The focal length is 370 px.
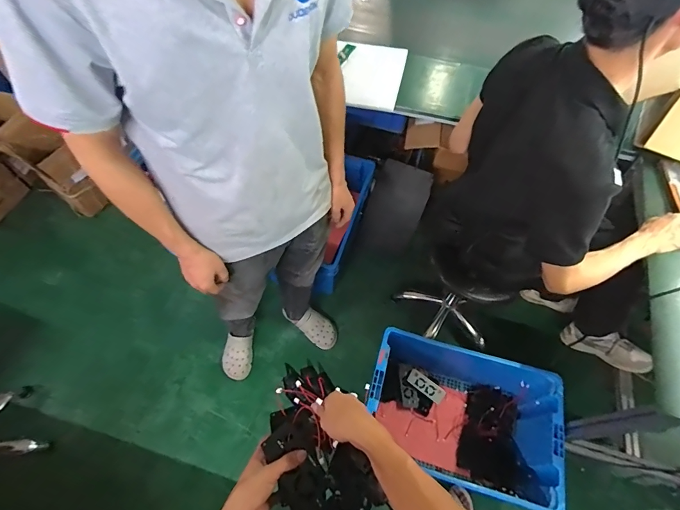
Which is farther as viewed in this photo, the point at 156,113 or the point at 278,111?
the point at 278,111

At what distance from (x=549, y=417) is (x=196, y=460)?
50.41 inches

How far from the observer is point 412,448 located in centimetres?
138.4

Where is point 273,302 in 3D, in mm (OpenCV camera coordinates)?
(-283, 204, 1572)

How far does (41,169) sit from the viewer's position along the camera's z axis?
1.646m

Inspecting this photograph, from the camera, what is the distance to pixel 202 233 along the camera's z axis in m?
0.734

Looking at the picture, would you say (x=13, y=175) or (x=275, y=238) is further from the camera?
(x=13, y=175)

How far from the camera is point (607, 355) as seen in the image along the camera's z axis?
1368mm

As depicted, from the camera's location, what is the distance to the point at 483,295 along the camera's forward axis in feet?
3.807

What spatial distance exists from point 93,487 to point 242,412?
56.4cm

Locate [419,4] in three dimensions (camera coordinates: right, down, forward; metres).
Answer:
(0.400, -1.265, 1.852)

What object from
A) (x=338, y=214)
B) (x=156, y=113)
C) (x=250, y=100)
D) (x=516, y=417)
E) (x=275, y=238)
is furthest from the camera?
(x=516, y=417)

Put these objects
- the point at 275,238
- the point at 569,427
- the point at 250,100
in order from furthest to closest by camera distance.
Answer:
the point at 569,427 > the point at 275,238 > the point at 250,100

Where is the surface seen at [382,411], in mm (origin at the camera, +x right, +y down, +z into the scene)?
(164, 609, 1428)

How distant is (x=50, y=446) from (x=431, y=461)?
1356mm

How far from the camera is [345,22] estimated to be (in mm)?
654

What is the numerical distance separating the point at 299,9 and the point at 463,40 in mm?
1789

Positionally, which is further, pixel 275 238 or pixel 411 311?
pixel 411 311

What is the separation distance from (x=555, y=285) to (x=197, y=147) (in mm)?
805

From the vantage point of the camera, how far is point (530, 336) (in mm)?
1492

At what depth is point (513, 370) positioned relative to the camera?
4.473 feet

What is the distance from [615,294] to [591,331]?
166 mm

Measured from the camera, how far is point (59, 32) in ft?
1.267
